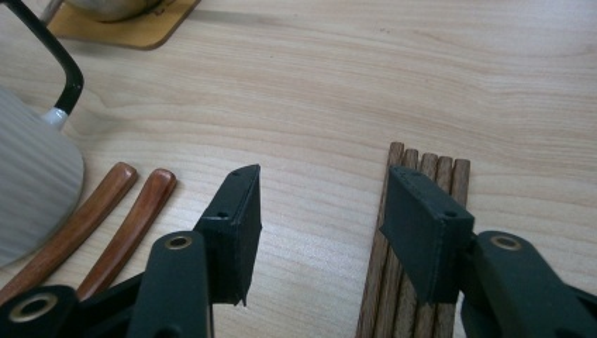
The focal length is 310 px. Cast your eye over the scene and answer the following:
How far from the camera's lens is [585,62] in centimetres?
17.0

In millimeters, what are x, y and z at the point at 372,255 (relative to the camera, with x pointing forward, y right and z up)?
(129, 32, -36)

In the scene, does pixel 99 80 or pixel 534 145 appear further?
pixel 99 80

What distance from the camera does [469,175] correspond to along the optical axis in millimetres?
141

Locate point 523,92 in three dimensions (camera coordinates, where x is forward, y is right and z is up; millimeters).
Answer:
(166, 124, 42)

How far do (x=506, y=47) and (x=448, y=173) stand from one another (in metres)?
0.106

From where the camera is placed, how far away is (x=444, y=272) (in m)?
0.071

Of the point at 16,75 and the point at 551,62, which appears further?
the point at 16,75

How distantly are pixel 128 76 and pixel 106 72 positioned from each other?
0.023m

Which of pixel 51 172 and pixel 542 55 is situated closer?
pixel 51 172

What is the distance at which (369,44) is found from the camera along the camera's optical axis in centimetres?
20.5

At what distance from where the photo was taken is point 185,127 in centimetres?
19.1

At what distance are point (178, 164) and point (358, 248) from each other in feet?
0.365

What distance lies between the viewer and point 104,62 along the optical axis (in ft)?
0.791

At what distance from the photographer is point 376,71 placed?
0.626 ft

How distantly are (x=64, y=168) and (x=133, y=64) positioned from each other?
0.108 m

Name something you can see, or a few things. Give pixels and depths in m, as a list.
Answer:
- dark brown wooden chopsticks (394, 282): 0.122 m

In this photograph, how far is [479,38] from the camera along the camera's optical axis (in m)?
0.192
